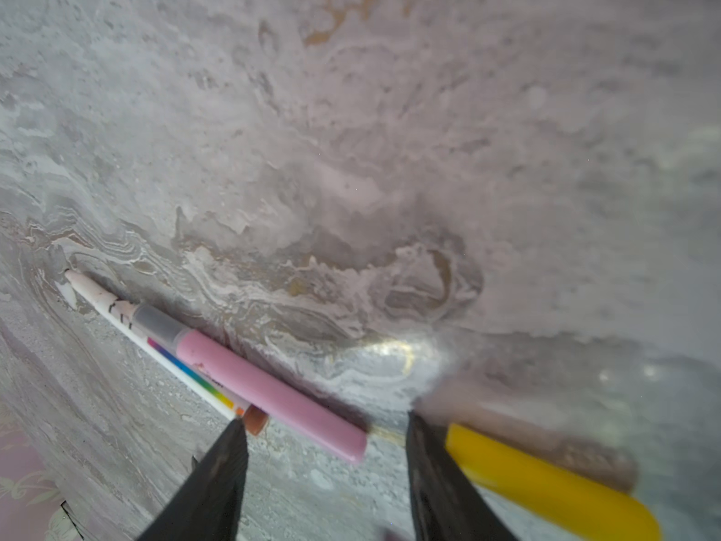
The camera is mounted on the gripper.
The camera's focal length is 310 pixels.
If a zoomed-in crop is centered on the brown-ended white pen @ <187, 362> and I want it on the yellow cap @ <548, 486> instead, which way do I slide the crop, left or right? right
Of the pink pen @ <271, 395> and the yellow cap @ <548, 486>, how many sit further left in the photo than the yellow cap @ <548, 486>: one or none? one
